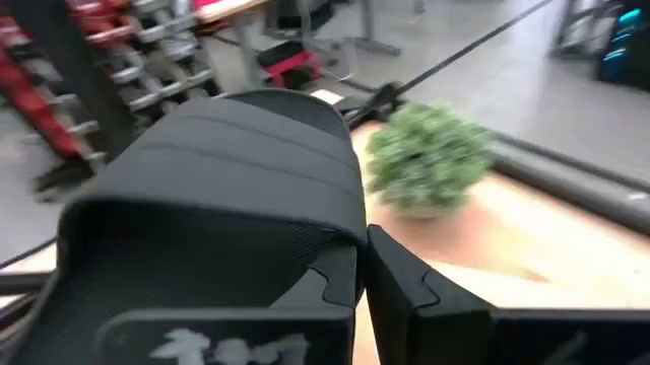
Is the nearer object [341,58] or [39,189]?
[39,189]

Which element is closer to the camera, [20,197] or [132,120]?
[132,120]

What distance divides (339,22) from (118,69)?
240.9 cm

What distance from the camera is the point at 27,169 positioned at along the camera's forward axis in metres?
2.352

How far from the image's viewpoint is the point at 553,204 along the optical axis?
1.353 ft

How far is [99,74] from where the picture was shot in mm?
347

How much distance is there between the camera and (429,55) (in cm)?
266.3

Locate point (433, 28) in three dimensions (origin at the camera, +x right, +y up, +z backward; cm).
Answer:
(99.9, 145.5, -303.8)

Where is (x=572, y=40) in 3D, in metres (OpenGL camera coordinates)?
(1.733, 1.018, -2.277)

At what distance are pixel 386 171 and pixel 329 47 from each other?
9.910ft

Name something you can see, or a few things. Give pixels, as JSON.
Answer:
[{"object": "sole", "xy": [304, 238]}]

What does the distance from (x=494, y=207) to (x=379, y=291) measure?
0.404m

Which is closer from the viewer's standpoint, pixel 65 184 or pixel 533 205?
pixel 533 205

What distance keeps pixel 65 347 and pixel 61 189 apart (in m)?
2.638

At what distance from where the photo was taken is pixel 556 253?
1.197 ft

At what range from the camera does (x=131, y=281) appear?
0.105 meters

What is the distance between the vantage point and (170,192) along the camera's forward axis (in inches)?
3.72

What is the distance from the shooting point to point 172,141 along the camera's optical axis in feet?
0.359
